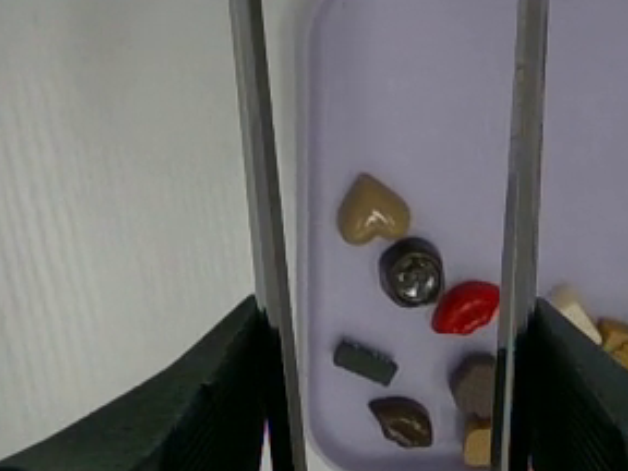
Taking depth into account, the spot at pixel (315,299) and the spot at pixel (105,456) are 27.6 cm apart.
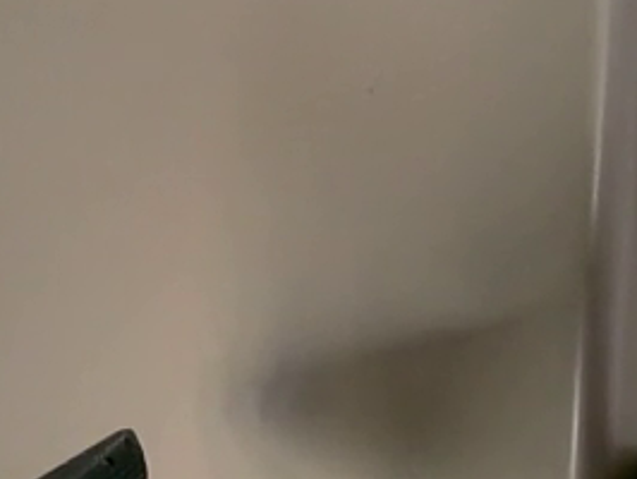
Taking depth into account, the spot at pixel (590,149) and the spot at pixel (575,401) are 3.3 cm apart.
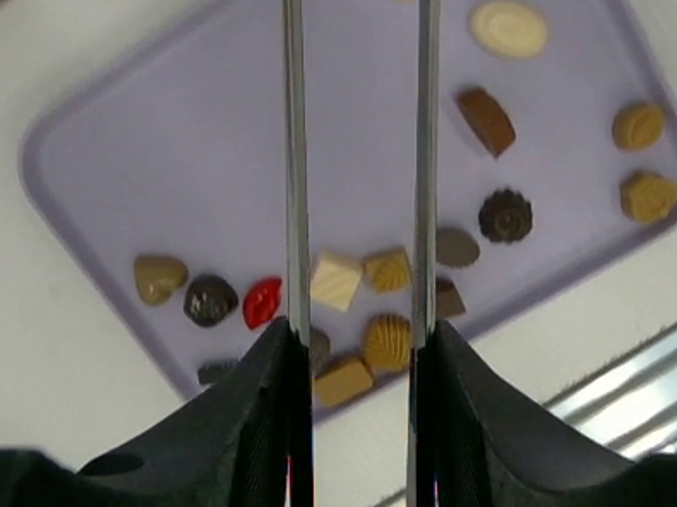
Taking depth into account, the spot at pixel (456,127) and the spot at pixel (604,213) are 9.1 cm apart.
